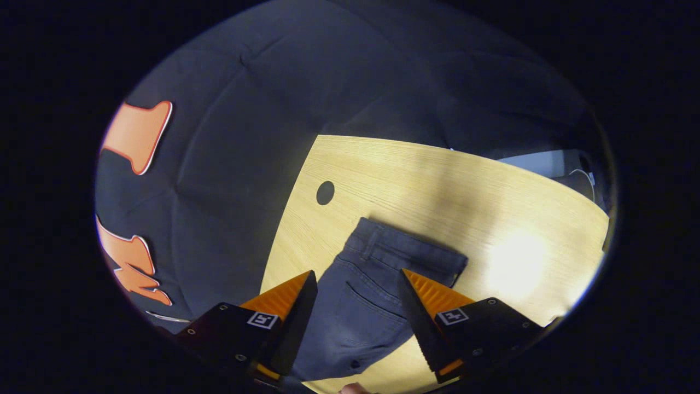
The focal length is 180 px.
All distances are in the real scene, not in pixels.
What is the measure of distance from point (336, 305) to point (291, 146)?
39.6cm

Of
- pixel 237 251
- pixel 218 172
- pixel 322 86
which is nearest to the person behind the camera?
pixel 218 172

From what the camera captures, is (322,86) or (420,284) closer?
(420,284)

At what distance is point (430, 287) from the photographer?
0.104 metres

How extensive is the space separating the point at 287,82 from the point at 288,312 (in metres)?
0.430

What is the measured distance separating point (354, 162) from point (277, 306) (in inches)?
11.66

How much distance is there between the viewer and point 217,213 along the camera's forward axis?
30.5 centimetres

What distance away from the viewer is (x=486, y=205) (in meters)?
0.169

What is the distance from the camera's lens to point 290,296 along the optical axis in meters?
0.099

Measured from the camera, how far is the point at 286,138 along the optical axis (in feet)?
1.187

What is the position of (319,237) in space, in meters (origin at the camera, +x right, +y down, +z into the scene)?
(-0.062, 0.079, 0.334)

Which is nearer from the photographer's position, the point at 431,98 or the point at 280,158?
the point at 280,158

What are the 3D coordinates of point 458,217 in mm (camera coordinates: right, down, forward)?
(135, 22, 191)

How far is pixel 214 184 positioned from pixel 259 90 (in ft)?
0.783

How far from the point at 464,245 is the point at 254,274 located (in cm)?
56.1

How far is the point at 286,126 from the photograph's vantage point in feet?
1.133

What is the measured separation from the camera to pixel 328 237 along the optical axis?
0.320 m

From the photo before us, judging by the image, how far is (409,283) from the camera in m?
0.116

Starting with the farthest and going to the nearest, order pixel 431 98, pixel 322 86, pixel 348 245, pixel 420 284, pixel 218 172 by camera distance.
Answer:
pixel 431 98
pixel 322 86
pixel 218 172
pixel 348 245
pixel 420 284

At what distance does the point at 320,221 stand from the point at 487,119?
0.781 m

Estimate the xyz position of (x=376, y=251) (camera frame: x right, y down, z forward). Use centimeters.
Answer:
(3.4, 7.4, 22.2)

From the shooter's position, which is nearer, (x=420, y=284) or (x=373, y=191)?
(x=420, y=284)

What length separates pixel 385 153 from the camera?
0.944 feet
